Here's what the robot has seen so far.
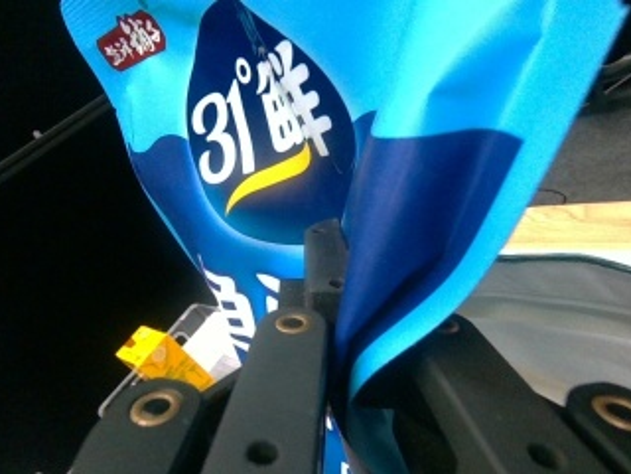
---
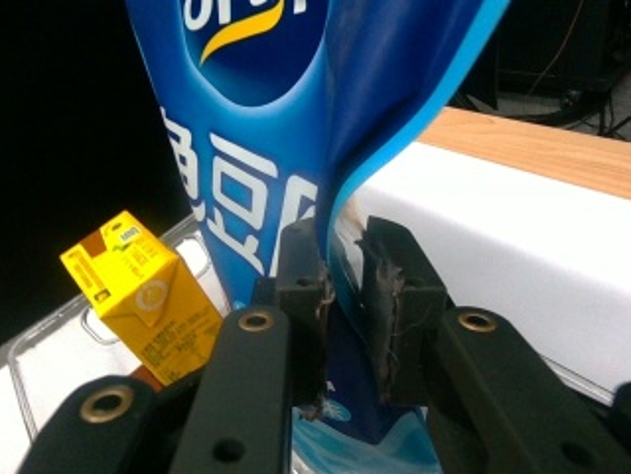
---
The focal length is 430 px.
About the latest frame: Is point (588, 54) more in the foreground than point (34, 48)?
no
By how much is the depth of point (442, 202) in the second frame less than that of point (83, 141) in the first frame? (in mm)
746 millimeters
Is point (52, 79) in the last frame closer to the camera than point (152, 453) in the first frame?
no
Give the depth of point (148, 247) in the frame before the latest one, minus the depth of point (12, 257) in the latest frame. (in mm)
403 millimeters
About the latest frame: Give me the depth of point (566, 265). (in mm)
roughly 262 millimeters
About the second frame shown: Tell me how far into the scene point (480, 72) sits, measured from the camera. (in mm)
roughly 1372 millimeters
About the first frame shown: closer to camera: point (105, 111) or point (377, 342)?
point (377, 342)
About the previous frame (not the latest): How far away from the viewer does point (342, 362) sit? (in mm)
roughly 77 millimeters
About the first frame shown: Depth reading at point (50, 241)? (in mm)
roughly 1035 millimeters
